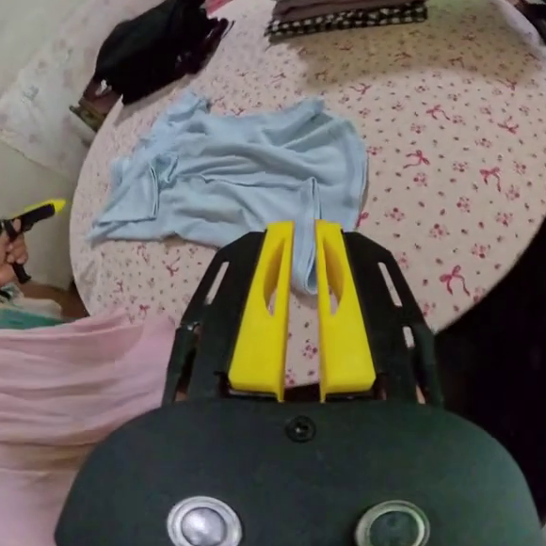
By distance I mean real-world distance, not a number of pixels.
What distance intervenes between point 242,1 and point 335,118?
0.896 metres

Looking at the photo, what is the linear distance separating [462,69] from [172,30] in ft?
2.178

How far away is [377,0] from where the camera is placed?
0.948 ft

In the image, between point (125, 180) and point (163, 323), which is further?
point (125, 180)

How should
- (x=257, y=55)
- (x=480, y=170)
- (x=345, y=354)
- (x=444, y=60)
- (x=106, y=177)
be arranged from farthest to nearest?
(x=106, y=177)
(x=257, y=55)
(x=444, y=60)
(x=480, y=170)
(x=345, y=354)

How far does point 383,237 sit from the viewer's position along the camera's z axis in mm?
262

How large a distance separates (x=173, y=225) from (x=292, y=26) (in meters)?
0.491

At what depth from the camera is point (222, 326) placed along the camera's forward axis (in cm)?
7.8

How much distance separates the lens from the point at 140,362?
0.353 meters

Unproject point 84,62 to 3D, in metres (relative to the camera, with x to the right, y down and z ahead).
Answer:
(-1.531, -1.510, 1.303)

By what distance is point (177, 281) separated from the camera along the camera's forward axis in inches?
14.88

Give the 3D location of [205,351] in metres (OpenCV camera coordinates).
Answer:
(-0.019, 0.022, 0.072)

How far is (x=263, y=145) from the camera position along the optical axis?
360 mm

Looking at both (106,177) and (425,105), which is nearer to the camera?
(425,105)

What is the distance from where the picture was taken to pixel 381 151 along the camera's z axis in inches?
11.15

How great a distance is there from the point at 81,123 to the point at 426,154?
7.598 ft

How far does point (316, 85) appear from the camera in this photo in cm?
35.9

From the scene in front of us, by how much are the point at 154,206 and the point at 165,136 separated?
0.628ft

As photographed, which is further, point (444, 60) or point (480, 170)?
point (444, 60)

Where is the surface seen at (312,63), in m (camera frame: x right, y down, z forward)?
(0.066, -0.382, 0.379)

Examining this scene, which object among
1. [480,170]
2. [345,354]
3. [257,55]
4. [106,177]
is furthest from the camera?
[106,177]

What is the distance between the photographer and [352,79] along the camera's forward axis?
0.330 meters

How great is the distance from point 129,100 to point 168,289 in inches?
28.80
